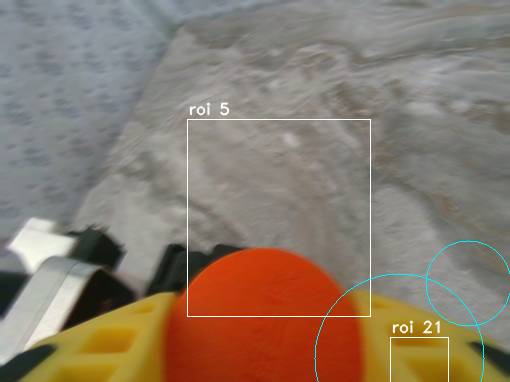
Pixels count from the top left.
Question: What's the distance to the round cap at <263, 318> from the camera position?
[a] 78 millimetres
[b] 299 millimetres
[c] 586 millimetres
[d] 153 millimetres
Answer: a

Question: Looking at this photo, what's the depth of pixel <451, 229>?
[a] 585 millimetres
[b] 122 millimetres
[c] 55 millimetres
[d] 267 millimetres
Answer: d

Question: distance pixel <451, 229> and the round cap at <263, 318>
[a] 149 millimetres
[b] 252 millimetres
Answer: b

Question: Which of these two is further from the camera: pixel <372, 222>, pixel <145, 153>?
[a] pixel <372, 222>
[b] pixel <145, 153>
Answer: b

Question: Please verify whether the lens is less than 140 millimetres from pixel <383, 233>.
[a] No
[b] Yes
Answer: a

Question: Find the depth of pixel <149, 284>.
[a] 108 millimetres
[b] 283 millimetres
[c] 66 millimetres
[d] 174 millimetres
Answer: d

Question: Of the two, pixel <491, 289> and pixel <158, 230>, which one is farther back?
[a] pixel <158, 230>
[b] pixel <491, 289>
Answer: a

